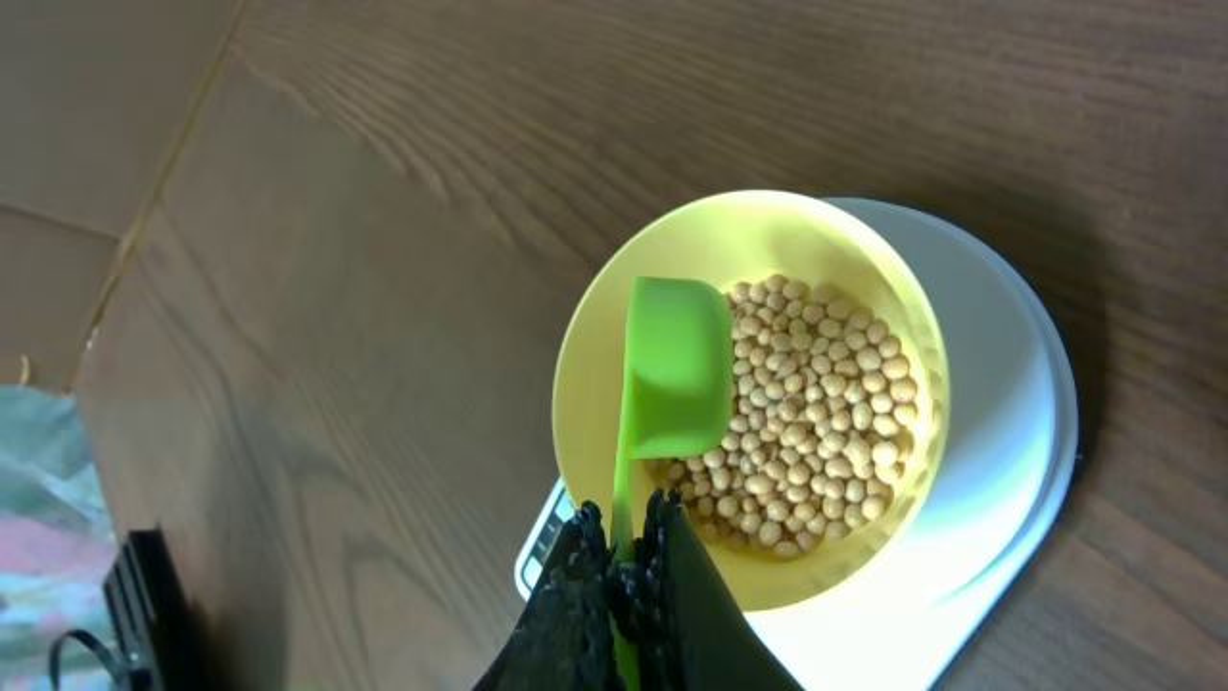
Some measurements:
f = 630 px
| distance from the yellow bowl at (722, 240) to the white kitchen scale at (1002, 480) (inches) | 4 |
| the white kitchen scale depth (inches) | 7 |
